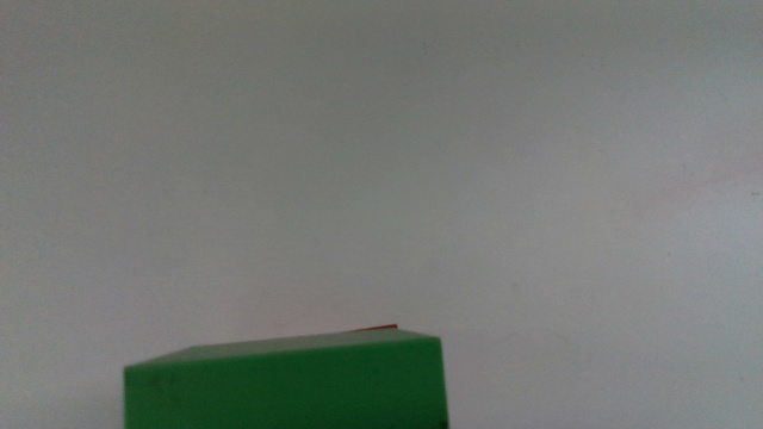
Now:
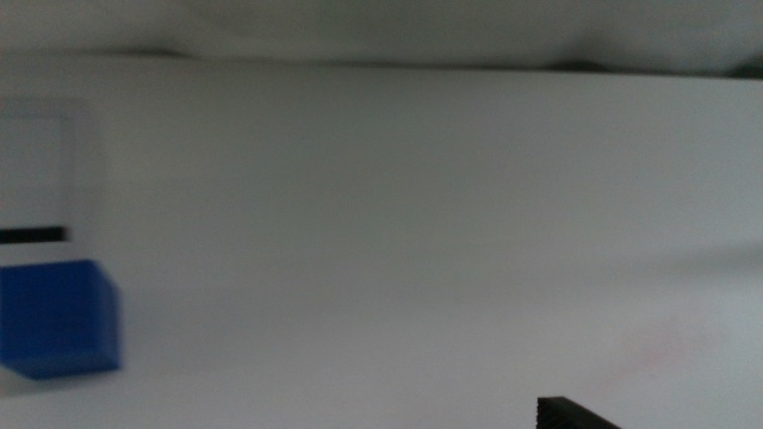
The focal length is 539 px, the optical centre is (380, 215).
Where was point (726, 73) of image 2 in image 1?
out of view
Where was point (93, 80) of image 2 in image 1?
out of view
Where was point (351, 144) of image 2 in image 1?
out of view
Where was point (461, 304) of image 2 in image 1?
[435, 75]
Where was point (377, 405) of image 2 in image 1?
[261, 246]
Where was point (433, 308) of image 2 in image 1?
[380, 80]
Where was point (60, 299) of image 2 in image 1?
out of view
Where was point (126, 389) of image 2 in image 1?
out of view
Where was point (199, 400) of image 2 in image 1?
out of view
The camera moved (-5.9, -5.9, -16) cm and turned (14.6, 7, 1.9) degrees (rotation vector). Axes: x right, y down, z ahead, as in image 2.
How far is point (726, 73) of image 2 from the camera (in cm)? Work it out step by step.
Same point in image 1: out of view, so can't triangulate
Estimated depth ≈ 44.9 cm
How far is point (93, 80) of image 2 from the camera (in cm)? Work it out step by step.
Same point in image 1: out of view, so can't triangulate
Estimated depth ≈ 37.8 cm
